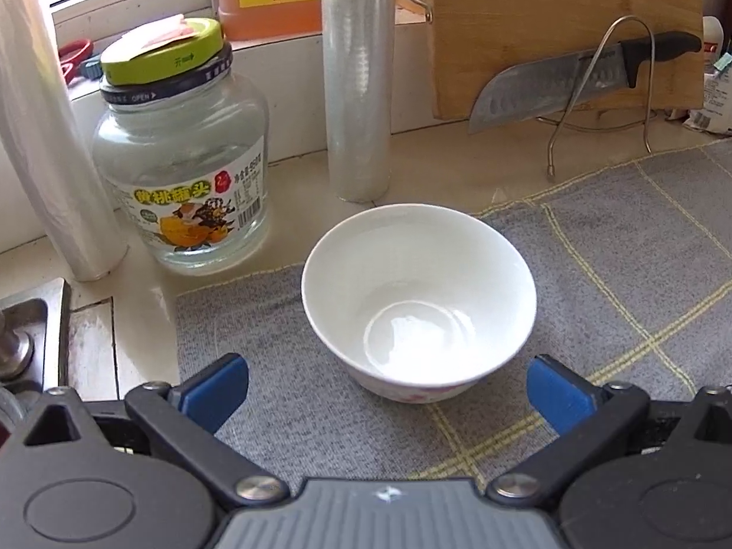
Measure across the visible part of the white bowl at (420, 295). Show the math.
True size ~ 10.4 cm
Edge pixels: (343, 360), (494, 230)
Size in the image = sqrt((494 - 343)**2 + (360 - 230)**2) = 199 px
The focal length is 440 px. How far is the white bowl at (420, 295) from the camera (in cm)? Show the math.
Depth = focal length * true size / size in the image = 440 * 10.4 / 199 = 23.0 cm
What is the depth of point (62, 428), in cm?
6.9
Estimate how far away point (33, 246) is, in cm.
29.0
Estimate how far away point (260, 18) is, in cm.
29.1
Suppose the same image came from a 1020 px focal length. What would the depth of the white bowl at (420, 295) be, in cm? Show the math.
Depth = focal length * true size / size in the image = 1020 * 10.4 / 199 = 53.3 cm
